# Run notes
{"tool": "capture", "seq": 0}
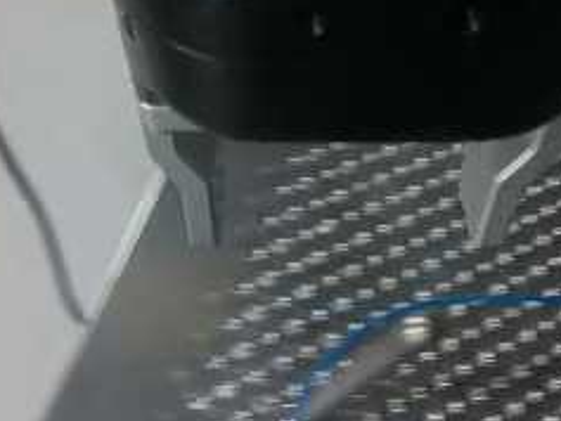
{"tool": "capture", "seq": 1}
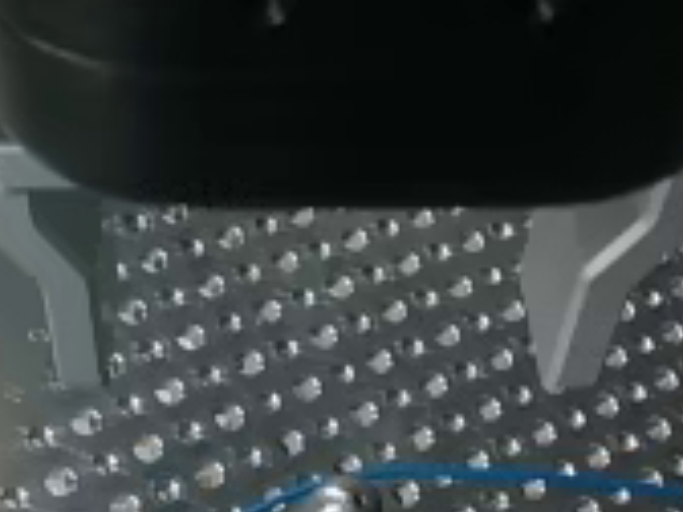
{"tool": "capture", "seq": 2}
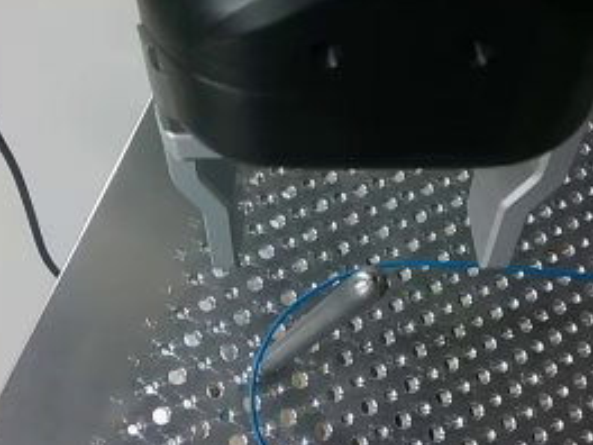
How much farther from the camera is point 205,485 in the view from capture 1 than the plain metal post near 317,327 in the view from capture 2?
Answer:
7.6 centimeters.
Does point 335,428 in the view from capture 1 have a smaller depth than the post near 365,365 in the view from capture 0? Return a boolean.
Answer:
False
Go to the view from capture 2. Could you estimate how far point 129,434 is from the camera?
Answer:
32.7 centimeters.
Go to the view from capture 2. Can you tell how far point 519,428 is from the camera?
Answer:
38.1 centimeters.
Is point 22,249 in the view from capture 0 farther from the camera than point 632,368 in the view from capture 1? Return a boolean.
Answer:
False
